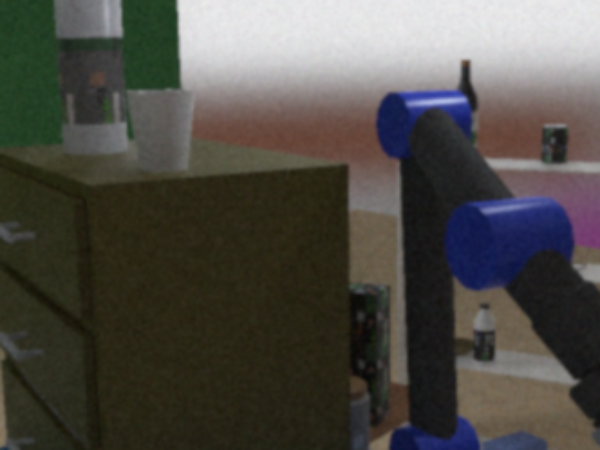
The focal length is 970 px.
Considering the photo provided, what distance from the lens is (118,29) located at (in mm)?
1320

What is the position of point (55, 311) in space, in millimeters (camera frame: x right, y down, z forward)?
(-291, 103, 1148)

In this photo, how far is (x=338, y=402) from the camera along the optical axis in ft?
3.887

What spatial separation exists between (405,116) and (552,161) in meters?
1.799

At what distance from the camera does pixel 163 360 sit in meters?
1.062

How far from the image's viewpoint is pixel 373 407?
1.549 metres

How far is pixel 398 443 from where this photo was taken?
1.219m

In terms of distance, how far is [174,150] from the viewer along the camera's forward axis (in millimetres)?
1097

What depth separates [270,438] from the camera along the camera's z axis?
1144 millimetres

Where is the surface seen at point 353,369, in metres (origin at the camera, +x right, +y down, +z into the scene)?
(0.085, 0.231, 1.551)

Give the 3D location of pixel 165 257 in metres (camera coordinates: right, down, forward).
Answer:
(-0.145, 0.035, 1.046)

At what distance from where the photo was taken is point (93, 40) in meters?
1.293

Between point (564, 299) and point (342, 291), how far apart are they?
14.23 inches

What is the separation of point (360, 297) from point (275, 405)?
41.6cm

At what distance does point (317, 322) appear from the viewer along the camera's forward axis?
1.153 meters
